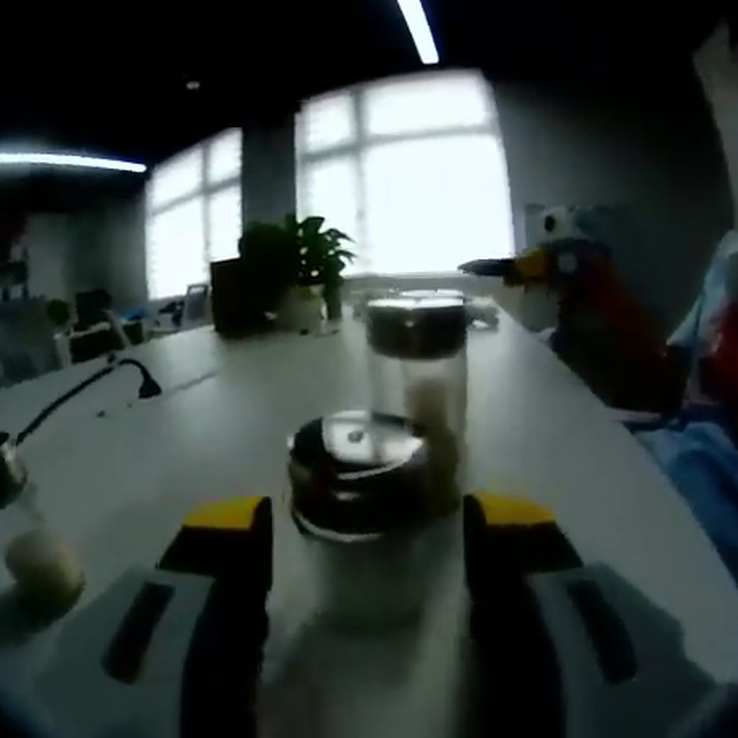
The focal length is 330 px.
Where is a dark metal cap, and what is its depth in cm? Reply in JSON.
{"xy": [415, 325], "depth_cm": 15.5}
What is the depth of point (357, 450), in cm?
9.9
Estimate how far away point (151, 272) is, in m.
3.427
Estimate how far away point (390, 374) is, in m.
0.163
